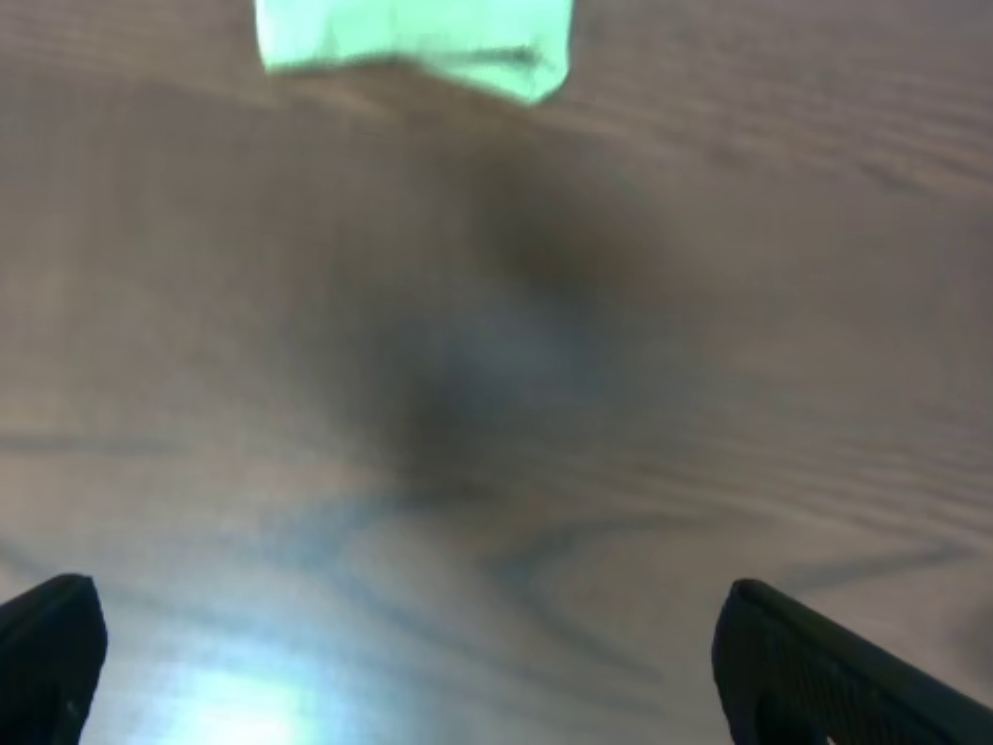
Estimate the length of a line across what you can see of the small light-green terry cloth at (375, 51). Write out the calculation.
Physical size ≈ 15.9 cm
Endpoints: (261, 51), (565, 51)
Size in pixels = 565 - 261 = 304 px
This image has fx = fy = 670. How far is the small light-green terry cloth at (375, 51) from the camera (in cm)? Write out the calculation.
Distance = focal length × physical size / size in pixels = 670 × 15.9 / 304 = 35.0 cm
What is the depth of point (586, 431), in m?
0.309
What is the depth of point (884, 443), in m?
0.313
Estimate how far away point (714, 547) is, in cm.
29.9
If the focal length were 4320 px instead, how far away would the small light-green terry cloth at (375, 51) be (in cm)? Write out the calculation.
Distance = focal length × physical size / size in pixels = 4320 × 15.9 / 304 = 225.9 cm
